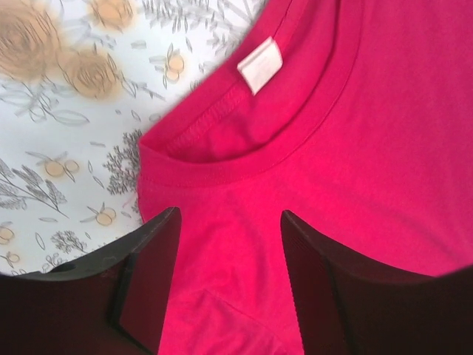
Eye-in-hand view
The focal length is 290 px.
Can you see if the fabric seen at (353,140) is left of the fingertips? no
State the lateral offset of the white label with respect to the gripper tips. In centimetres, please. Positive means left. -2.2
